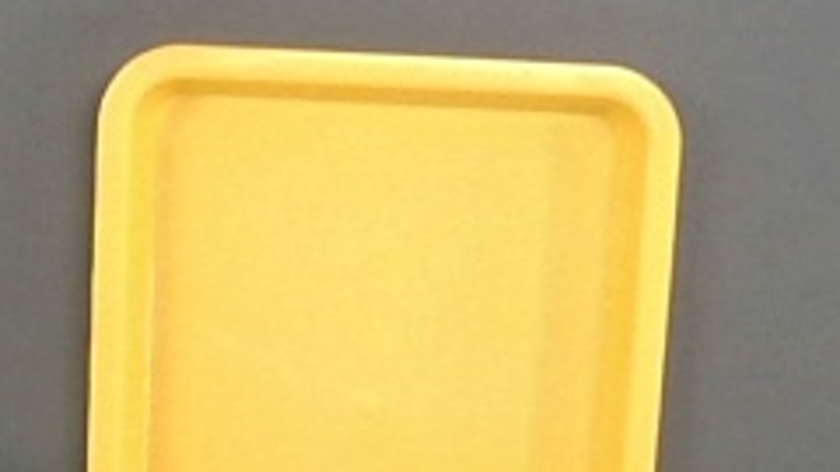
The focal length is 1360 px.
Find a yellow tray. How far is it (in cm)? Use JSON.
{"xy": [390, 267], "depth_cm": 65.0}
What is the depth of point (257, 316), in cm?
65.1
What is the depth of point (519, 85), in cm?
61.9
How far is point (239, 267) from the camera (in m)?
0.647
